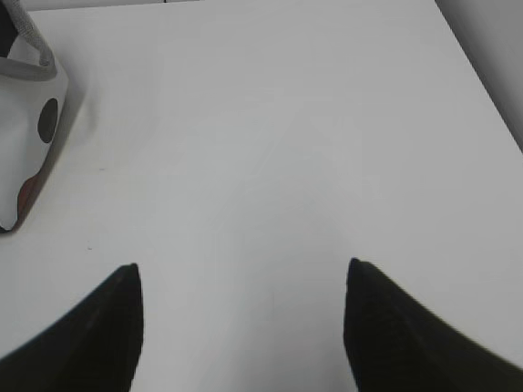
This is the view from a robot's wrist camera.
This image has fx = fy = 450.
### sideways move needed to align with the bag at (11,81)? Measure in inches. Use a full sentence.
The arm's lateral step to align the jaws with the bag at (11,81) is 8.2 in to the left.

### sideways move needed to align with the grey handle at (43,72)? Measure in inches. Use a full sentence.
The arm's lateral step to align the jaws with the grey handle at (43,72) is 7.5 in to the left.

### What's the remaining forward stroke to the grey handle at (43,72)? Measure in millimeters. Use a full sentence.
For the fingertips to be even with the grey handle at (43,72), the arm must advance 365 mm.

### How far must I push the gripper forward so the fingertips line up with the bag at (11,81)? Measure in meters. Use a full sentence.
The forward distance from the fingertips along the gripper's axis to the bag at (11,81) is 0.331 m.

